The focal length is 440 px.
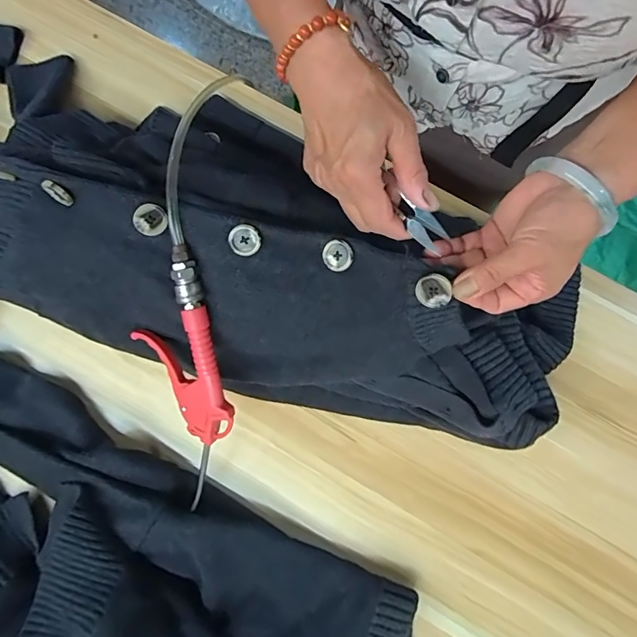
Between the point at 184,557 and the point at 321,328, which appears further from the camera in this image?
the point at 184,557

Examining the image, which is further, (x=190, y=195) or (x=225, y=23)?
(x=225, y=23)

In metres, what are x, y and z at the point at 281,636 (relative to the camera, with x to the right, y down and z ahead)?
(-0.033, 0.293, 0.456)

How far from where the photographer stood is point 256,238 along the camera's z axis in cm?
36.3

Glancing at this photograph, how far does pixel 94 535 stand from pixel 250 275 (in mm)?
282

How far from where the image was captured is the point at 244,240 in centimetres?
36.3

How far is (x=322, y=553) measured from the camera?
46.7 cm

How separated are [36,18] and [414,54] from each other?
51.3 cm

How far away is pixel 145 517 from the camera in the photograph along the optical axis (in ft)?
1.47

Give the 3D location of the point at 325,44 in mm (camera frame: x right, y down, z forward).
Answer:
(5, -178, 260)

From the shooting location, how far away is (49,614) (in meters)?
0.43

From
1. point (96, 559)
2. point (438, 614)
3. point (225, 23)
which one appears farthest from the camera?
point (225, 23)

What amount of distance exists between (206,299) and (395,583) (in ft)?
1.09

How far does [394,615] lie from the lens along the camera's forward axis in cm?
45.1

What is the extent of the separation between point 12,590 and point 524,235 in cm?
54.2

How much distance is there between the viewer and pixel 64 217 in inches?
14.74

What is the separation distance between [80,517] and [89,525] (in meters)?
0.01

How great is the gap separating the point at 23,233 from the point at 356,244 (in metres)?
0.29

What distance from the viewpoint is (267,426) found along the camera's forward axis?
1.602 feet

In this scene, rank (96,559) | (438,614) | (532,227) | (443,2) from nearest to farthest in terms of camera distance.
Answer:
1. (443,2)
2. (532,227)
3. (96,559)
4. (438,614)

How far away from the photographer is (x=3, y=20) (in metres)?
0.54

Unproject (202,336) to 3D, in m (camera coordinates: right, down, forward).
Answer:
(-0.099, 0.012, 0.387)
